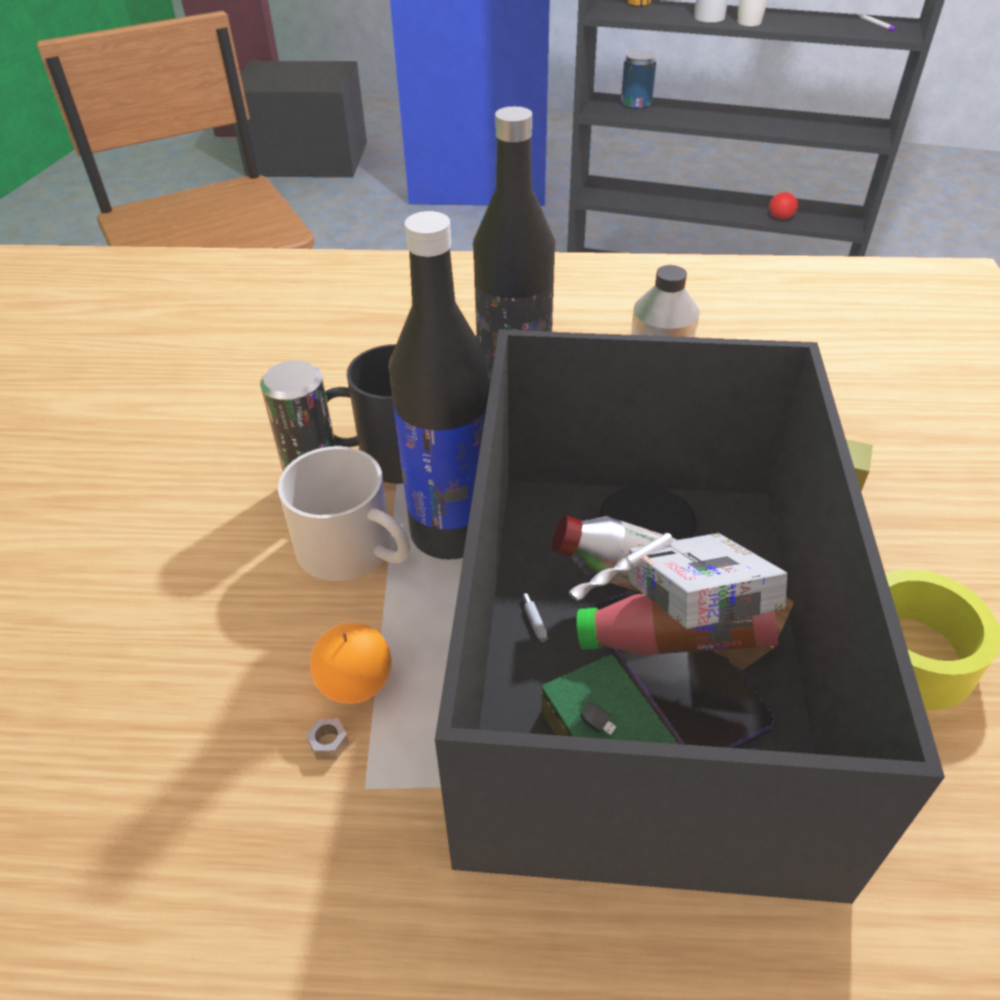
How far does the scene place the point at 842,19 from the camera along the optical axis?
7.159ft

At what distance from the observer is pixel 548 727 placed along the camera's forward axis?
64.6 cm

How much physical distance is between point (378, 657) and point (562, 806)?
20.0 cm

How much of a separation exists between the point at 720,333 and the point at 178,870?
2.548 ft

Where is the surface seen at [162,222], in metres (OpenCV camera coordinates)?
(-0.824, -0.678, 2.114)

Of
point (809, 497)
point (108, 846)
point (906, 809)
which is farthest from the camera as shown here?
point (809, 497)

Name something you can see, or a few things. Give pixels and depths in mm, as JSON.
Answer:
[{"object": "bottle", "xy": [664, 633], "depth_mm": 612}, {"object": "nut", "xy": [323, 730], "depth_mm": 643}]

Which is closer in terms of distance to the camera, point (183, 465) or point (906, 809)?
point (906, 809)

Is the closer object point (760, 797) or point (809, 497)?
point (760, 797)

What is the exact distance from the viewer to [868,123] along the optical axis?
2.338 metres

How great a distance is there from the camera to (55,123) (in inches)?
134.22

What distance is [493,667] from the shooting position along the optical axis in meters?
0.684

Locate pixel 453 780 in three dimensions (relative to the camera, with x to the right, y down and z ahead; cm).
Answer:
(-2.6, 15.7, 48.6)

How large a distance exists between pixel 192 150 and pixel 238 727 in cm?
343.4

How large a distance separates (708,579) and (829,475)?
0.466ft

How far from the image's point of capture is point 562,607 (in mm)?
725

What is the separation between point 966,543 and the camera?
773 millimetres

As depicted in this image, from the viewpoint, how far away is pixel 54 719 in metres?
0.660
